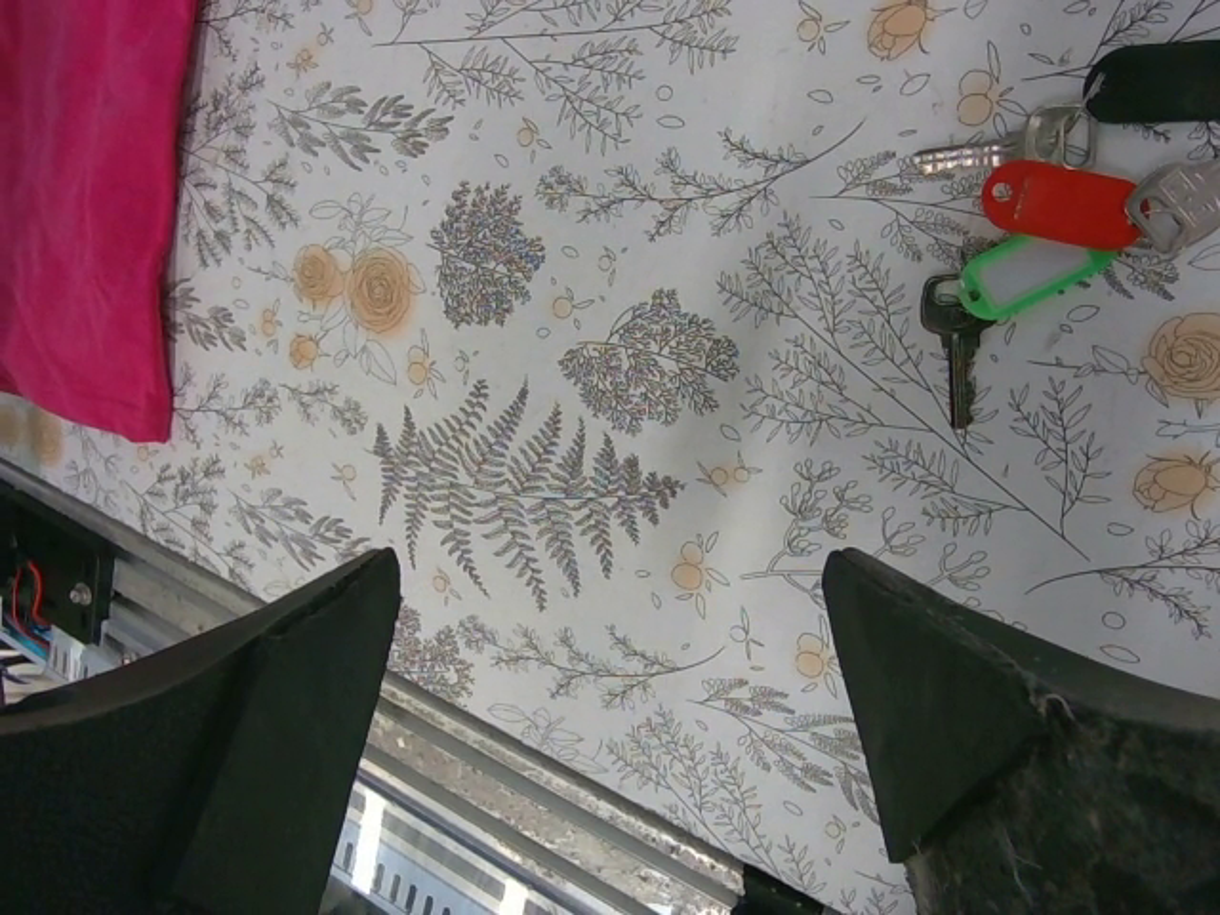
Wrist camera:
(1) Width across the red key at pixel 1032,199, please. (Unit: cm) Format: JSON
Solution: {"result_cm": 2.1}
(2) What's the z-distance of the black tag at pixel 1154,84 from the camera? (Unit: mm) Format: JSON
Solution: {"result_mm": 217}
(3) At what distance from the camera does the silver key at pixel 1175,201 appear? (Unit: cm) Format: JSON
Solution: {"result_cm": 22.0}
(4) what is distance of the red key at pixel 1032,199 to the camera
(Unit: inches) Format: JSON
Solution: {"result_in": 9.1}
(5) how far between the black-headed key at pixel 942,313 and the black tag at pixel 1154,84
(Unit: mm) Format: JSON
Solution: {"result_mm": 84}
